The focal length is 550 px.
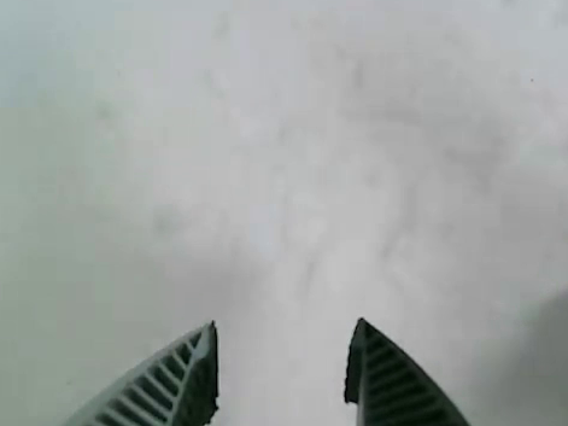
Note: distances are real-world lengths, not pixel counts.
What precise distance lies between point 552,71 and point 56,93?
15.3 centimetres

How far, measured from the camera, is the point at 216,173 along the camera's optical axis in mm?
169

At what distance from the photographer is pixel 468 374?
0.506ft

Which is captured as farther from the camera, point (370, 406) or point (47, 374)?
point (47, 374)

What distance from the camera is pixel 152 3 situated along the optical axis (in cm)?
18.1

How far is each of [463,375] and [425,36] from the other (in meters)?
0.100

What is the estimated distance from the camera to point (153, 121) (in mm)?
173

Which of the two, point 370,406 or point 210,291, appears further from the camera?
point 210,291

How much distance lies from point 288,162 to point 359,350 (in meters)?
0.069

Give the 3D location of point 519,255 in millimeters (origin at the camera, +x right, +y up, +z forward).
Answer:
(65, -12, 160)

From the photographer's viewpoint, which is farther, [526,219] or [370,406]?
[526,219]

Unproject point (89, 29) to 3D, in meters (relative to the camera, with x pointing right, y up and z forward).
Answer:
(-0.064, 0.061, 0.180)

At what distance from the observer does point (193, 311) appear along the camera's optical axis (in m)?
0.161

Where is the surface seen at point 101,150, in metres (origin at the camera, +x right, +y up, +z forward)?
(-0.058, 0.020, 0.172)

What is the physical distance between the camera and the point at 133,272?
6.46 inches

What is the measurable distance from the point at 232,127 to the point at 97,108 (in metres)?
0.045

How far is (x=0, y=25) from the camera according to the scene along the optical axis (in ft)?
0.597

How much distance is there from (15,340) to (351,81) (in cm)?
13.1

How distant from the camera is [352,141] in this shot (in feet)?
0.553

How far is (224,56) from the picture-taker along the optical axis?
17.6cm
